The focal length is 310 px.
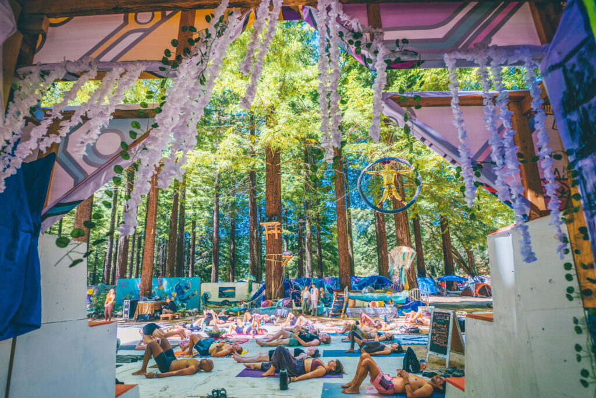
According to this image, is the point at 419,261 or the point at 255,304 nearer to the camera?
the point at 255,304

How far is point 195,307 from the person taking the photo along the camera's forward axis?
14531 mm

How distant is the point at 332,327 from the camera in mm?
9688

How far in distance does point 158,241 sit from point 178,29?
101 ft

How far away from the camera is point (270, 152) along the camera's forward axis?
1338 centimetres

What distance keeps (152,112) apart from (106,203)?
4.26 feet

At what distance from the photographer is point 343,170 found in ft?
58.1

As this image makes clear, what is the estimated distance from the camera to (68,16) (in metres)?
2.62

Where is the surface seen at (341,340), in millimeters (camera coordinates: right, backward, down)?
(1081, -7836, 3511)

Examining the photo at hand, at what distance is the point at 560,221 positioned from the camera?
7.01 feet

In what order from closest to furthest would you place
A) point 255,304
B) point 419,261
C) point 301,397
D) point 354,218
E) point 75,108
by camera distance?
point 75,108 → point 301,397 → point 255,304 → point 419,261 → point 354,218

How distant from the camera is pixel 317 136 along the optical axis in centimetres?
1419

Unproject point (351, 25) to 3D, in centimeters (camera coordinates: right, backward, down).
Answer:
(42, -248, -136)

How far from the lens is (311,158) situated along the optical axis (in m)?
17.8

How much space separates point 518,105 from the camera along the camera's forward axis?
324 cm

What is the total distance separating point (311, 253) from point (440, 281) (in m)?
9.73

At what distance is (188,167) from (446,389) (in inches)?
457

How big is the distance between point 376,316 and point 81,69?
11666mm

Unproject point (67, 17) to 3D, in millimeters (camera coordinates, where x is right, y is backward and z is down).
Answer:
(-2025, -2766, -1592)

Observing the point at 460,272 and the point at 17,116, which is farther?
the point at 460,272

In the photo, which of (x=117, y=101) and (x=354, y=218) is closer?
(x=117, y=101)

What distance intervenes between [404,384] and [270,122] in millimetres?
10641

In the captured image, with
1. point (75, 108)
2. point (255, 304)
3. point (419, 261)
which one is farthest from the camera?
point (419, 261)
